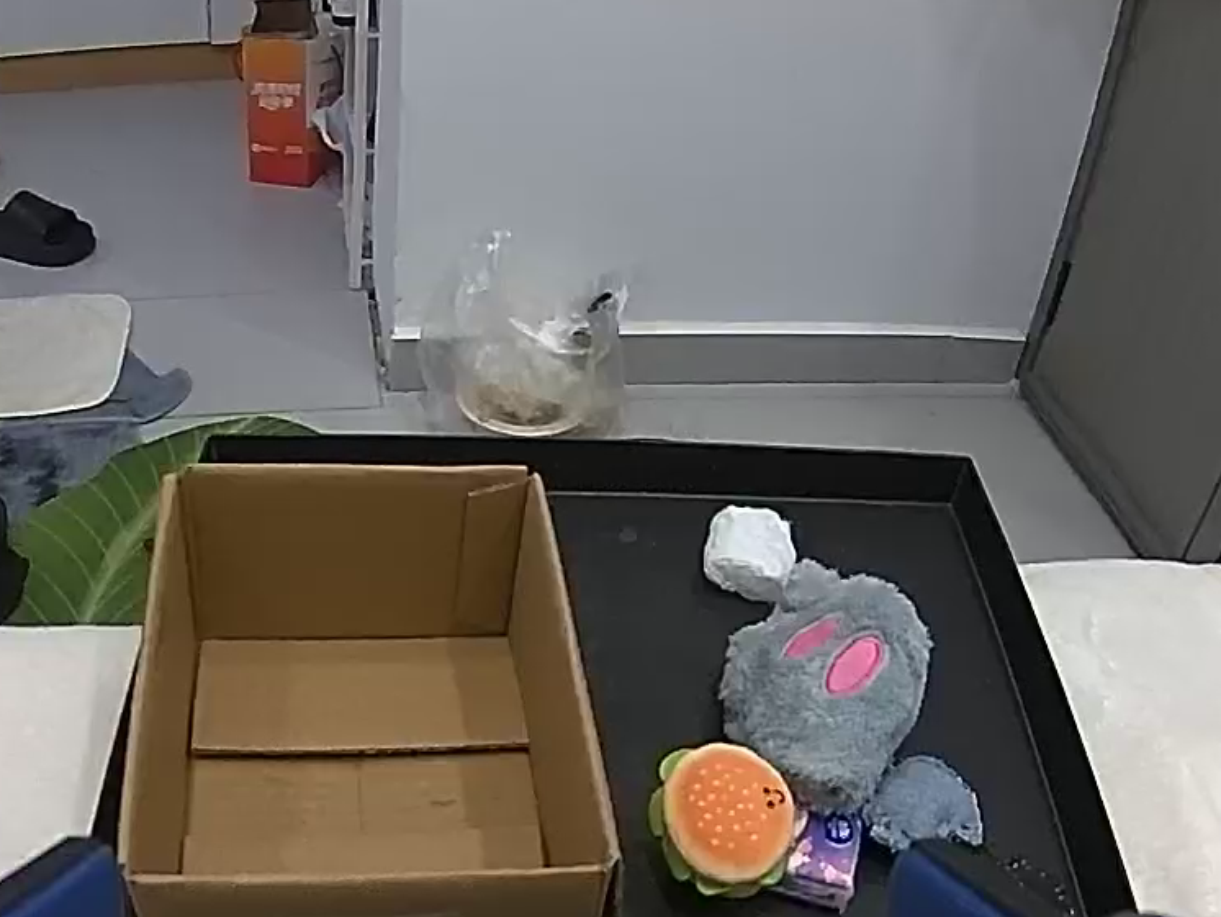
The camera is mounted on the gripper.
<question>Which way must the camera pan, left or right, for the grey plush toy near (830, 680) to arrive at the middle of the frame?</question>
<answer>right</answer>
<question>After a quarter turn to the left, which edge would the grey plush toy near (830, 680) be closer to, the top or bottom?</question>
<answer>top</answer>
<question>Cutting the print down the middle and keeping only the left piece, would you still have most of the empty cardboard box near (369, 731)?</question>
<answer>yes</answer>
